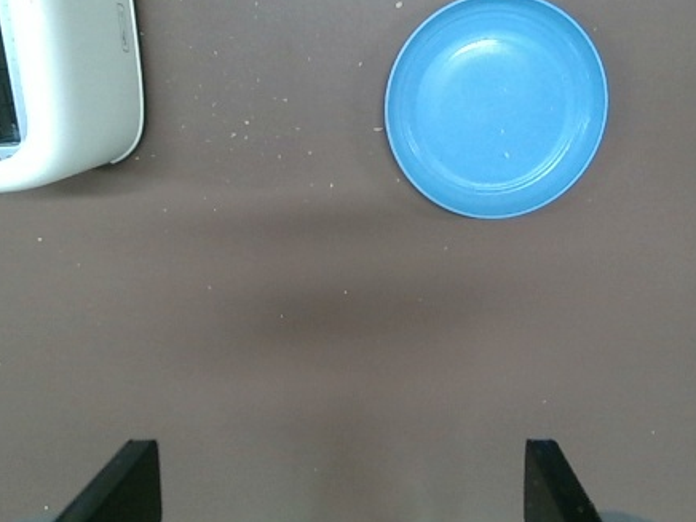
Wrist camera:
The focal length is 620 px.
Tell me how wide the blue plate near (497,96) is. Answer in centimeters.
It measures about 19.8 centimeters.
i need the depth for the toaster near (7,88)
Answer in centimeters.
Depth: 43.2 centimeters.
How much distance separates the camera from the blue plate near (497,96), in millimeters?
Somewhere near 561 millimeters.
